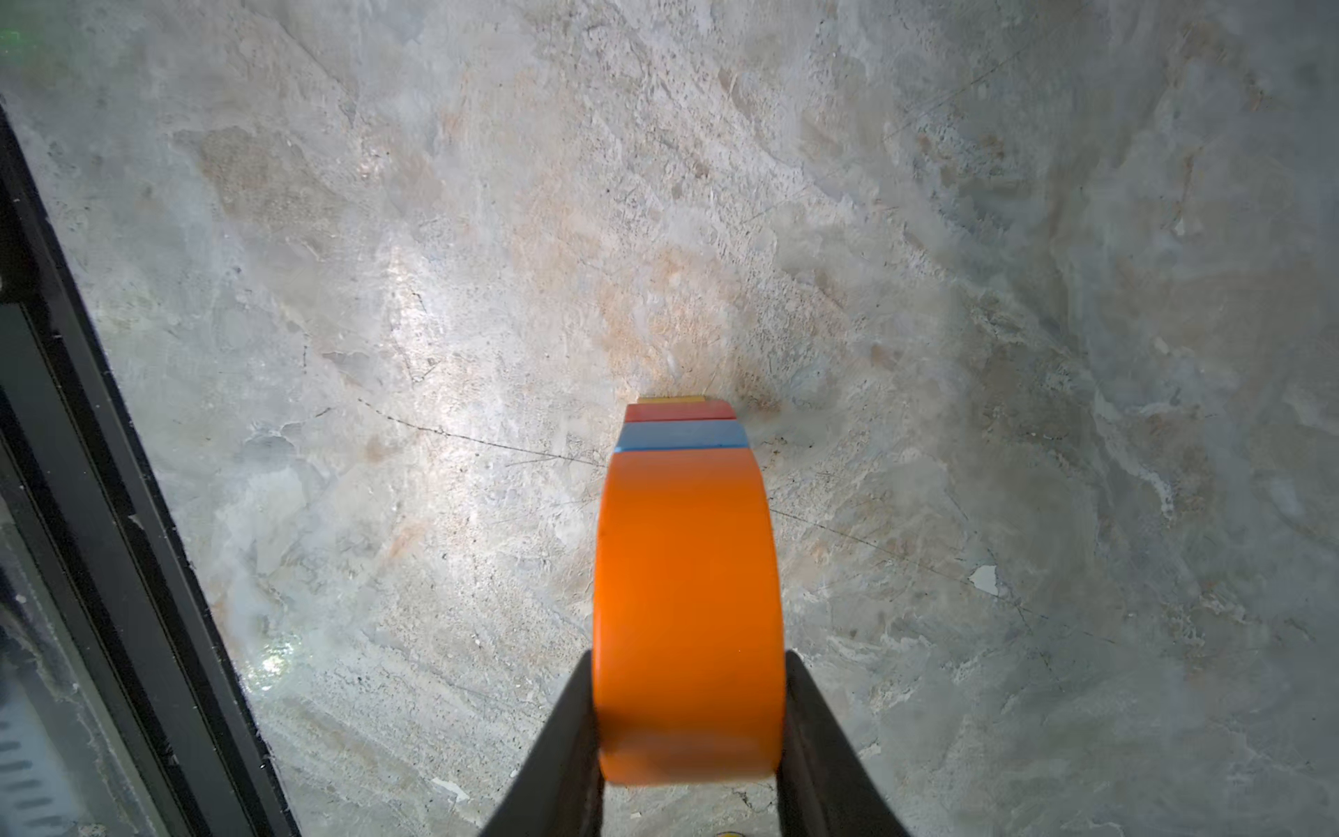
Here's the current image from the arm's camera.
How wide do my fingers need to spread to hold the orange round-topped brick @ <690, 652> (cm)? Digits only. 3.2
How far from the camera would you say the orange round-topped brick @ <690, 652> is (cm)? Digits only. 7.8
